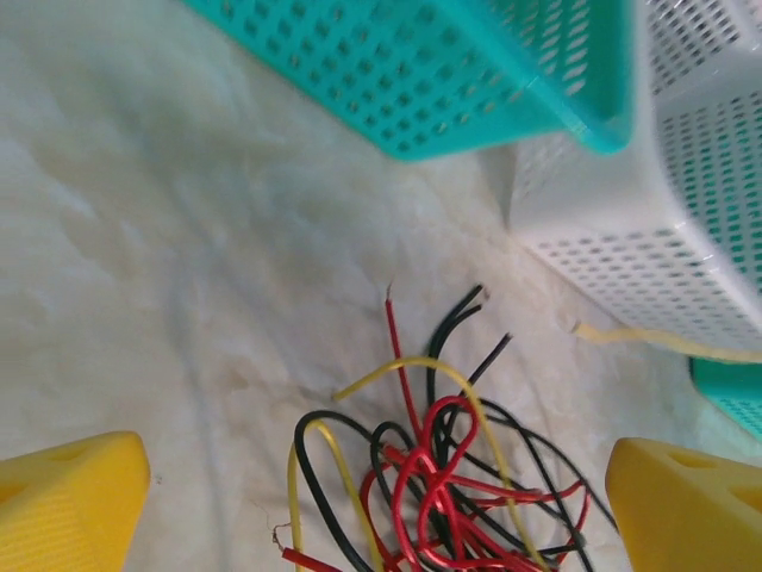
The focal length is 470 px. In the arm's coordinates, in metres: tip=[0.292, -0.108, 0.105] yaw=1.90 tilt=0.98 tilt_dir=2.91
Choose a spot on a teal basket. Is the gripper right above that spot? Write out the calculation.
Teal basket: at (443, 76)
Going straight down, the gripper lands at: (211, 455)
Gap right in the picture ≈ 0.045 m
Gap up in the picture ≈ 0.136 m
Picture right, in the arm's axes = (cos(yaw), sin(yaw)) = (cos(1.90), sin(1.90)) = (-0.323, 0.946)
Picture up, in the arm's axes = (-sin(yaw), cos(yaw)) = (-0.946, -0.323)
Move = gap right × picture right + gap up × picture up = 0.045 × (-0.323, 0.946) + 0.136 × (-0.946, -0.323) = (-0.143, -0.001) m
Target = tip + move = (0.292, -0.108) + (-0.143, -0.001) = (0.149, -0.109) m
Length of the move = √((-0.143)² + (-0.001)²) = 0.143 m
Lined up (within 0.02 m)? 0.143 ≥ 0.02, so no
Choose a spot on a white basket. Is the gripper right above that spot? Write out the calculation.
White basket: at (651, 227)
Going straight down, the gripper lands at: (211, 455)
Gap right in the picture ≈ 0.154 m
Gap up in the picture ≈ 0.098 m
Picture right, in the arm's axes = (cos(yaw), sin(yaw)) = (cos(1.90), sin(1.90)) = (-0.323, 0.946)
Picture up, in the arm's axes = (-sin(yaw), cos(yaw)) = (-0.946, -0.323)
Move = gap right × picture right + gap up × picture up = 0.154 × (-0.323, 0.946) + 0.098 × (-0.946, -0.323) = (-0.142, 0.114) m
Target = tip + move = (0.292, -0.108) + (-0.142, 0.114) = (0.150, 0.006) m
Length of the move = √((-0.142)² + 0.114²) = 0.182 m
Lined up (within 0.02 m)? 0.182 ≥ 0.02, so no
